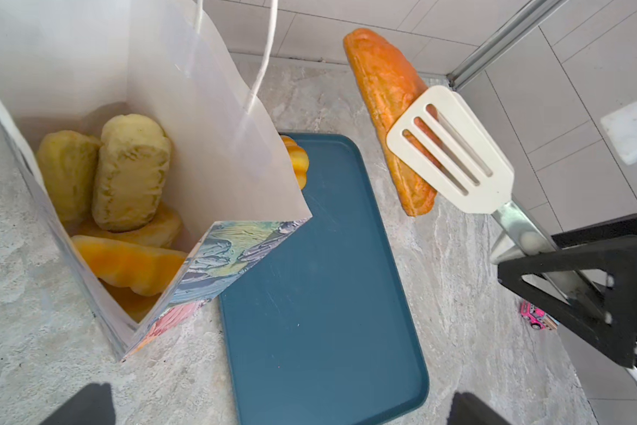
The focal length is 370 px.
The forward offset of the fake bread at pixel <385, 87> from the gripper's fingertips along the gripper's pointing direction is 0.209 metres.
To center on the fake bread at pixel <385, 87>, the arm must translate right.
